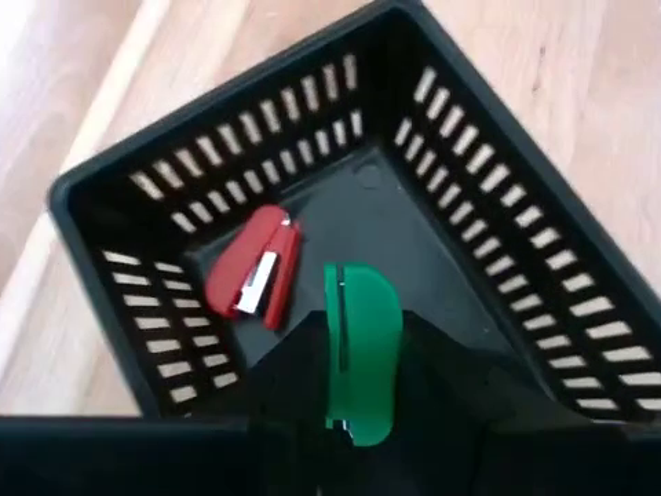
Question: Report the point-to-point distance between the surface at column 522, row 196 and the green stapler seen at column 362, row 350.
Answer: 0.061 meters

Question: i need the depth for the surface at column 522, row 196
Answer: 0.118 meters

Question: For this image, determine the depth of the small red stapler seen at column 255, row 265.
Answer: 0.148 meters

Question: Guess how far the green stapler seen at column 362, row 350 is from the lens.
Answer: 0.093 meters

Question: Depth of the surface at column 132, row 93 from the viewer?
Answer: 0.178 meters

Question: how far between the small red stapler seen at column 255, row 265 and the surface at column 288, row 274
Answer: 0.012 meters

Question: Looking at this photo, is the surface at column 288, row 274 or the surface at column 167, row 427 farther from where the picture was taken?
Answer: the surface at column 288, row 274

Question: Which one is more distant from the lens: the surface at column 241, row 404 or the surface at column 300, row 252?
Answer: the surface at column 300, row 252

